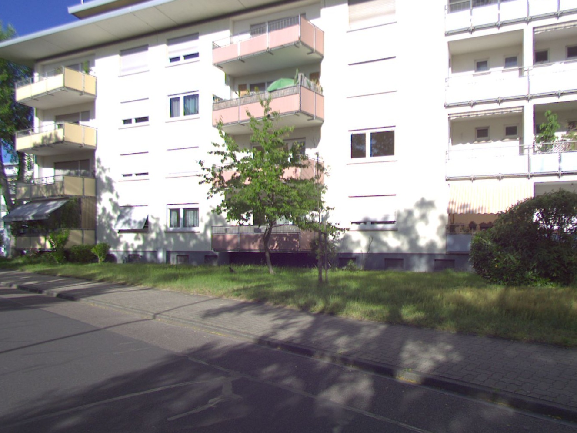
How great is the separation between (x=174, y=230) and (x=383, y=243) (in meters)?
11.0

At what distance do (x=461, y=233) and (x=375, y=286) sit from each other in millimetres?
8029

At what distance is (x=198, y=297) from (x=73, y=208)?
16008 millimetres

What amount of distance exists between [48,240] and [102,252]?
2910 mm

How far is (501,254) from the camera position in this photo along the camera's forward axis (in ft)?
34.8

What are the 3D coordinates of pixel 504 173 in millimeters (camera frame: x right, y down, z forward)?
(8660, -1654, 16798)

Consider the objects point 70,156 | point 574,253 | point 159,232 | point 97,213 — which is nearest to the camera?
point 574,253

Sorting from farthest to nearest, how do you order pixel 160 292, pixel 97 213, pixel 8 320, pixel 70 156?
1. pixel 70 156
2. pixel 97 213
3. pixel 160 292
4. pixel 8 320

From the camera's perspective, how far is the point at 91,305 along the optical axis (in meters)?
10.8

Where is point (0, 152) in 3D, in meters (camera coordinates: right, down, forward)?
(-17.62, -3.76, 28.31)

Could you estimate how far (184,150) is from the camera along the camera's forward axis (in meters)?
22.4

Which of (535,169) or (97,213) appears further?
(97,213)

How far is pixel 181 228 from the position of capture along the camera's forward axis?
22.4 m

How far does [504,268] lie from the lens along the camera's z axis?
10583mm

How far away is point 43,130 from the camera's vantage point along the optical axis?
27.8 m

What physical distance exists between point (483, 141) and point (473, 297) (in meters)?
11.6

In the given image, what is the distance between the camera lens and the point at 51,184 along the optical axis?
2724cm

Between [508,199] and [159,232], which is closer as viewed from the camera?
[508,199]

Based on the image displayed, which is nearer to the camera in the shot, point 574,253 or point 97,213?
point 574,253

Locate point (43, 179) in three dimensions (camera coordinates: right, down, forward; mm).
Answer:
(-14724, -2137, 27561)

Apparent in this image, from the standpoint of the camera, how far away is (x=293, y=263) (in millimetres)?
19626

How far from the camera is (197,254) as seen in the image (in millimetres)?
21683

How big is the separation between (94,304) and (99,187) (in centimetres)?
1568
